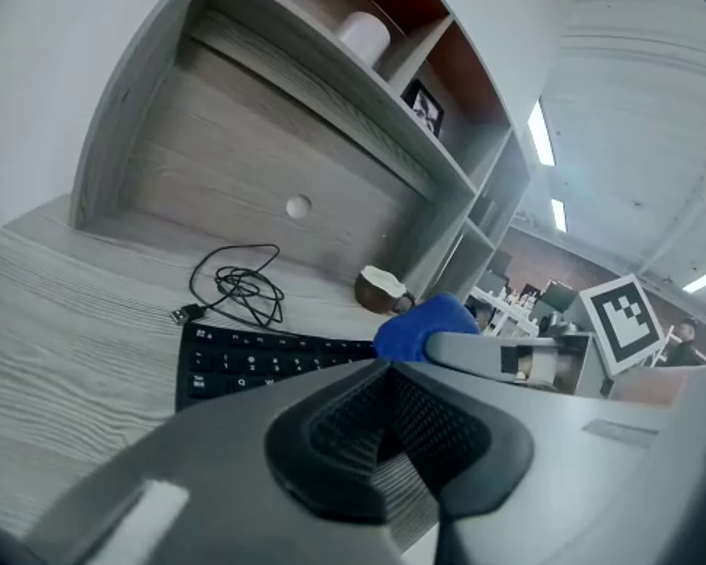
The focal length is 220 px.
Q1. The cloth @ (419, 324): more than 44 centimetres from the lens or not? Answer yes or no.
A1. No

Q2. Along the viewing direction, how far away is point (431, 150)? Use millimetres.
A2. Depth: 348 millimetres.

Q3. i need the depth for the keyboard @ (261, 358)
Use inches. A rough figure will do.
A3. 7 inches from the camera.

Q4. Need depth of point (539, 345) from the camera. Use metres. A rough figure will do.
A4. Maybe 0.12 metres.

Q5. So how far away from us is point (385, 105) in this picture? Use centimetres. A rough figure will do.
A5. The camera is 28 centimetres from point (385, 105).

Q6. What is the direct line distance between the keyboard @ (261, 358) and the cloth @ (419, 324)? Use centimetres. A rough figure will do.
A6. Roughly 14 centimetres in a straight line.

